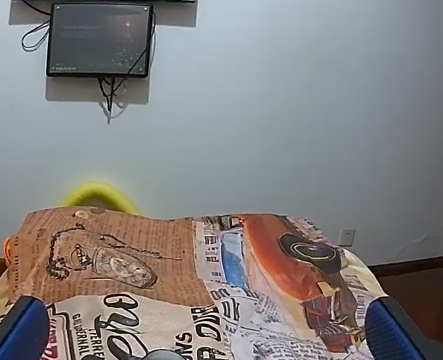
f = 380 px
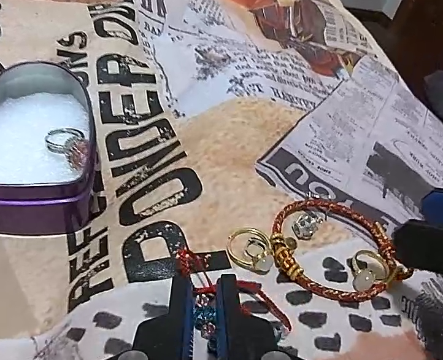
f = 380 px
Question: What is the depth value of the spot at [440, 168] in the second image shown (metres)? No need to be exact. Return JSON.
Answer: {"estimate_m": 0.3}

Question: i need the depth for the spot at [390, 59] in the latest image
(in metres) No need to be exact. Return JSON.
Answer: {"estimate_m": 1.7}

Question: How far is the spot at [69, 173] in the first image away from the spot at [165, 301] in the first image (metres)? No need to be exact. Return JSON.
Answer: {"estimate_m": 1.0}

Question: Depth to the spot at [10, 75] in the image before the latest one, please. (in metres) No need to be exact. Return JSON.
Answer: {"estimate_m": 1.3}

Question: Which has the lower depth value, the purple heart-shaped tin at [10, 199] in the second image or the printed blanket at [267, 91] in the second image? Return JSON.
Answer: {"estimate": "purple heart-shaped tin"}

